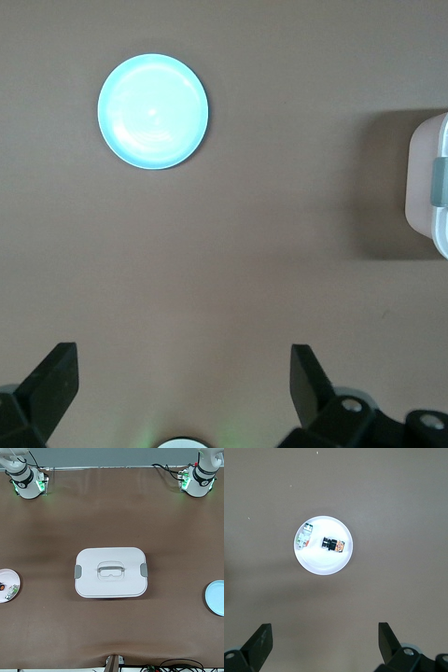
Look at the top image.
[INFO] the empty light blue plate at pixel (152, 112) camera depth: 61 centimetres
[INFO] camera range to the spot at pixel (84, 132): 62 centimetres
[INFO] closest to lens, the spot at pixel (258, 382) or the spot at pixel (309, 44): the spot at pixel (309, 44)
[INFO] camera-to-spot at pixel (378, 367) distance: 69 centimetres
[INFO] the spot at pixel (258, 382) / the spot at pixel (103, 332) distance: 32 centimetres
